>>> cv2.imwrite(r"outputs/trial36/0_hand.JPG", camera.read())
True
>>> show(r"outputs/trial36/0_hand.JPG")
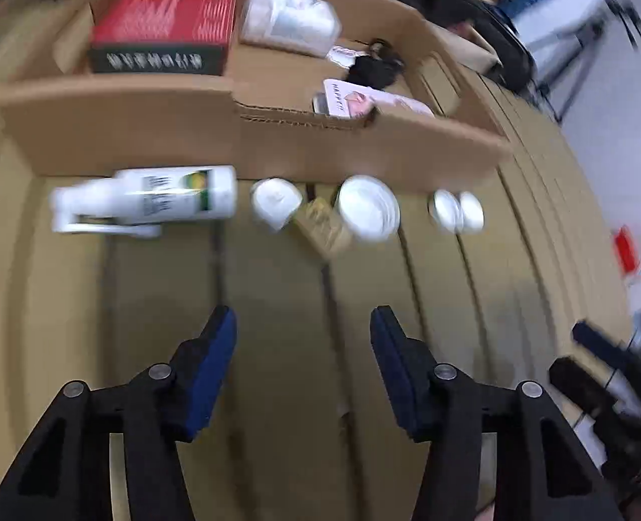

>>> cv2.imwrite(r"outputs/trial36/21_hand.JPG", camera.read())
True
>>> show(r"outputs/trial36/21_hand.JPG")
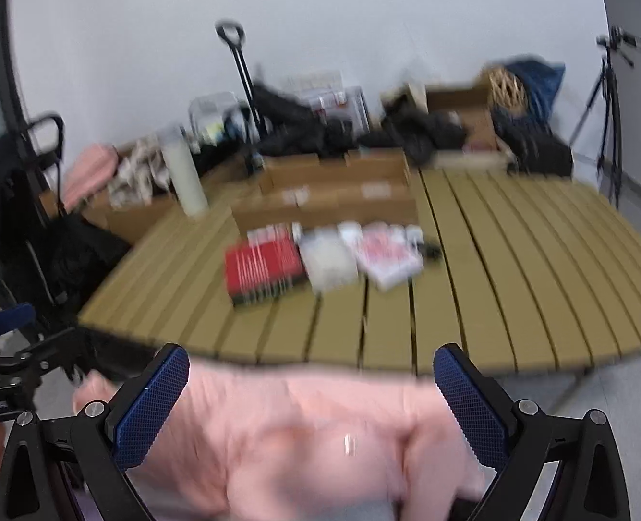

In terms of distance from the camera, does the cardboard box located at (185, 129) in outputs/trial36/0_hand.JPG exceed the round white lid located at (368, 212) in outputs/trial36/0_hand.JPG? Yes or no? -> no
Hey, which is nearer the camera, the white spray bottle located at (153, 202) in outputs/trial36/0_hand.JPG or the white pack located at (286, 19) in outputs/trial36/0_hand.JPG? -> the white spray bottle
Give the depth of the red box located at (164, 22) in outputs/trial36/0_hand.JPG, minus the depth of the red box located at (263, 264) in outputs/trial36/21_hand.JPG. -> -25.1 cm
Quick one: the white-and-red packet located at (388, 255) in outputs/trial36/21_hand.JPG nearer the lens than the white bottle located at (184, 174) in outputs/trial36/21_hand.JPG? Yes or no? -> yes
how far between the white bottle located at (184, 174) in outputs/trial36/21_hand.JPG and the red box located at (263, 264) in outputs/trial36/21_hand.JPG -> 35.7 cm
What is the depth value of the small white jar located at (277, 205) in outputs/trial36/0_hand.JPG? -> 16.4 cm
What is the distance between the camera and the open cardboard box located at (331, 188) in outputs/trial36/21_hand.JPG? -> 63.1 cm
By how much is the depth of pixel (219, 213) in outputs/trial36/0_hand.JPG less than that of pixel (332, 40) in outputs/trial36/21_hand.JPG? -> 77.7 cm
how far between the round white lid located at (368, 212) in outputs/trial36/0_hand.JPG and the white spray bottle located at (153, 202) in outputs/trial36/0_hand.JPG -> 11.5 cm
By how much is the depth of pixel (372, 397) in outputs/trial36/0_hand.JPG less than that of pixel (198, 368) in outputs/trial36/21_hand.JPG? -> 16.9 cm
